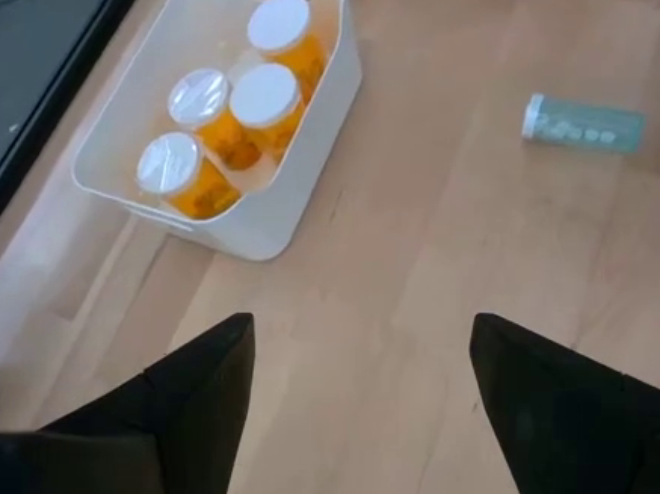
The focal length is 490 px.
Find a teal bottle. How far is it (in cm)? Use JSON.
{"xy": [580, 127], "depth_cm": 29.6}
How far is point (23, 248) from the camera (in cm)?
43.4
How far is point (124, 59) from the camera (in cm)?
49.1
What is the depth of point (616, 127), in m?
0.289
